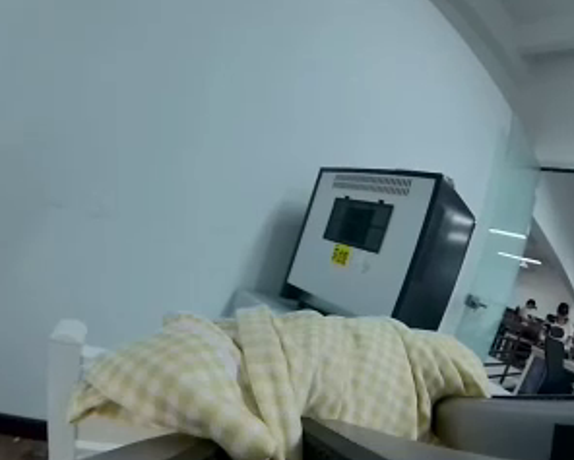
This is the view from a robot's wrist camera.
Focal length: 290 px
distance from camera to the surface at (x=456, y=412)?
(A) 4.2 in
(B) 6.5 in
A
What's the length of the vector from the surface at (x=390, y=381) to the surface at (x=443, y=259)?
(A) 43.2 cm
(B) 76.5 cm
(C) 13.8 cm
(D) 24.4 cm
B
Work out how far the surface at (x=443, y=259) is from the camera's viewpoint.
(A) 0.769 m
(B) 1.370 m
A
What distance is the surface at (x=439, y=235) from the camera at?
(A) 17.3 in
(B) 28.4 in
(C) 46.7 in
B
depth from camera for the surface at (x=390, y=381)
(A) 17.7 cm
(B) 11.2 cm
B
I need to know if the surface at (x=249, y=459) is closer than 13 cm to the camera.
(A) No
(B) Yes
B
